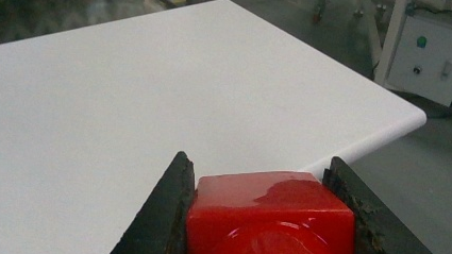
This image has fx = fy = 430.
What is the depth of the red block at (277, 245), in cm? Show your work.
Real size ≈ 2.9 cm
Edges: (187, 245), (353, 245)
Size in the image = 353 - 187 = 166 px
Distance from the camera = focal length * real size / size in the image = 430 * 2.9 / 166 = 7.5 cm
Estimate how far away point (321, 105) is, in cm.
59.4
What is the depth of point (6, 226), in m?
0.397
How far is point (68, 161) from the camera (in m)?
0.478
